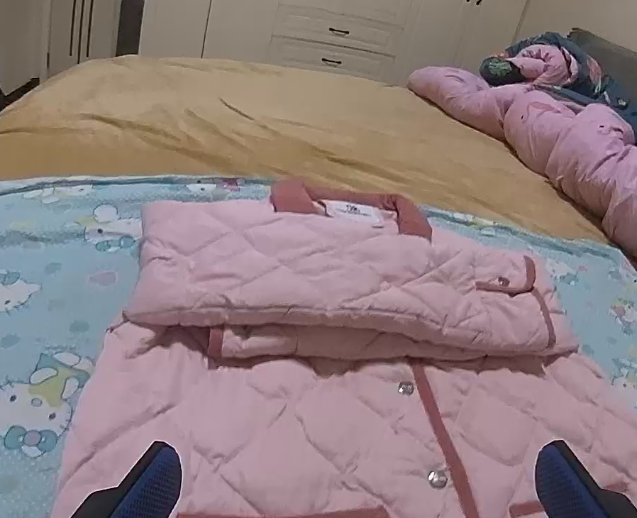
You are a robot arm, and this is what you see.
Is it the case that the spot at pixel (x=165, y=364) is closer to the camera than the spot at pixel (x=274, y=89)?
Yes.

Is it the case that the spot at pixel (x=407, y=39) is closer to the camera than the spot at pixel (x=604, y=443)?
No.

Is it the case that the spot at pixel (x=211, y=297) is closer to the camera than the spot at pixel (x=544, y=50)?
Yes.

distance from camera to the spot at pixel (x=219, y=398)?
About 0.320m.

Not the pixel distance, the real one: how far is the spot at pixel (x=407, y=39) from the spot at pixel (x=604, y=443)?
About 2.732m.

